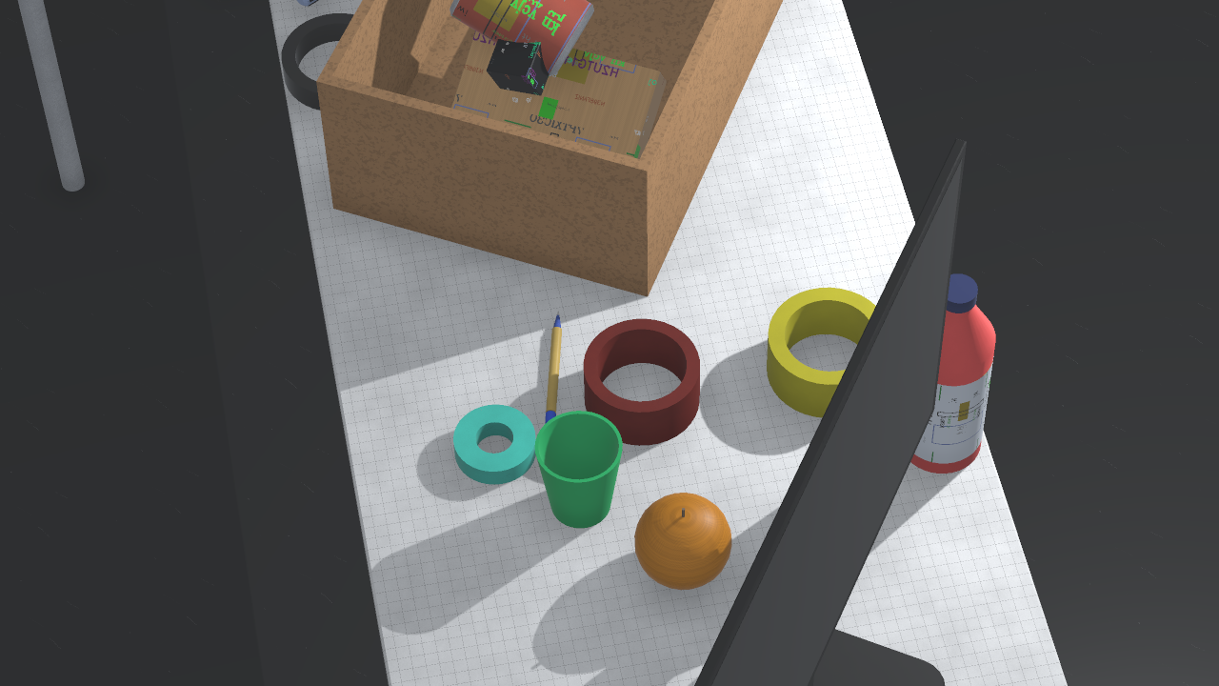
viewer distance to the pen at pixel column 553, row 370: 8.7 feet
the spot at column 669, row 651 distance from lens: 8.1 feet
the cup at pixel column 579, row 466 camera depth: 8.4 feet
